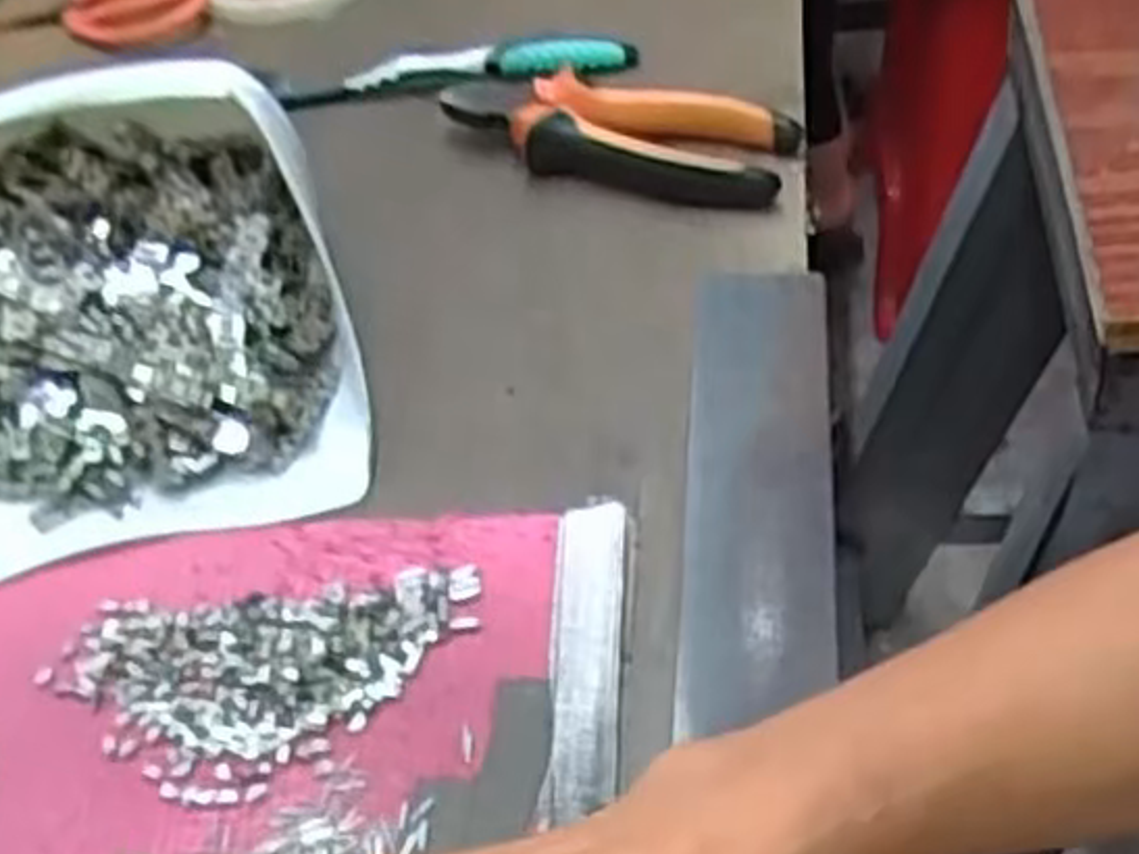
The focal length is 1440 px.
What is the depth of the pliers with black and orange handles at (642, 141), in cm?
60.4
